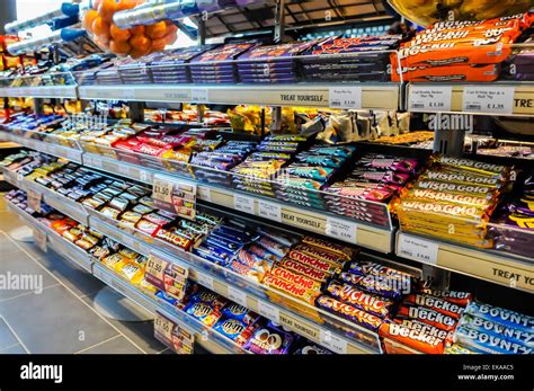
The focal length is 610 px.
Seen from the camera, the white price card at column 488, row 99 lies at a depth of 84.6 centimetres.
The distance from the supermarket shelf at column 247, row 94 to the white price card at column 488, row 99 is 47.2 centimetres.
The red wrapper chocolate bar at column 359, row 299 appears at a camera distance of 107.9 centimetres.
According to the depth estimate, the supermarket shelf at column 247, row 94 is 116.3 centimetres from the camera.
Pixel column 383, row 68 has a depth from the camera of 95.9 centimetres.
